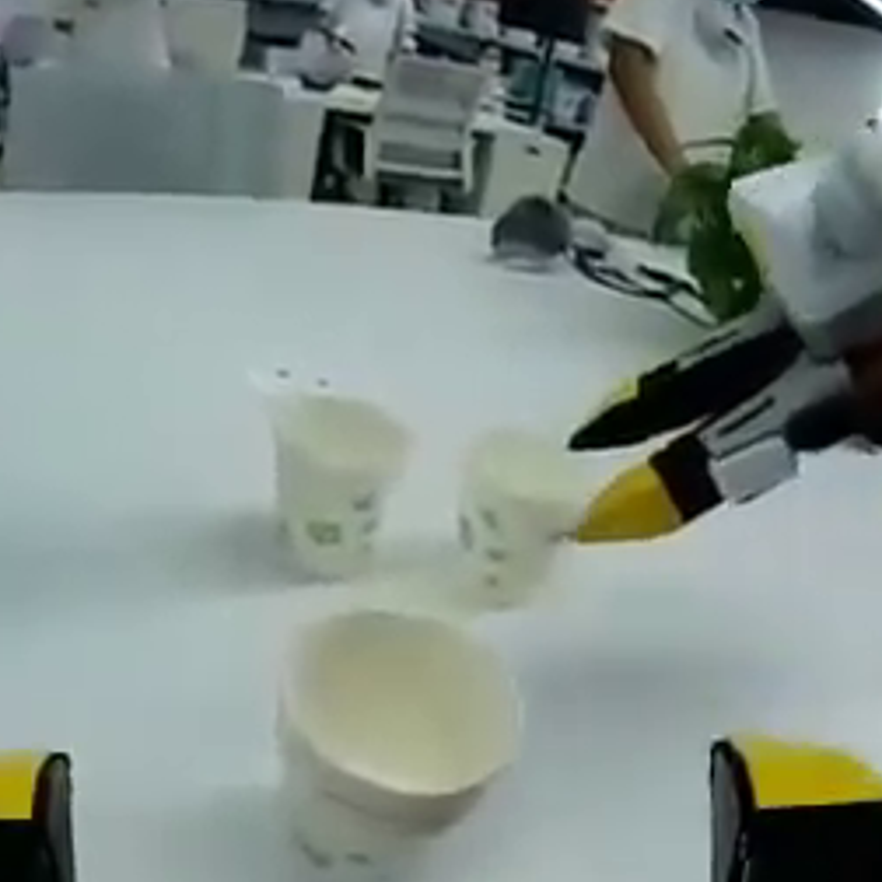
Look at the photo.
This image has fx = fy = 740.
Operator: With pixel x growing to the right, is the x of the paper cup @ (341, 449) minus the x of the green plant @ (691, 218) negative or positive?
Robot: negative
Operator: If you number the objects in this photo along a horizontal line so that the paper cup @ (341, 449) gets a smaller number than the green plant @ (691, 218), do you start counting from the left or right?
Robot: left
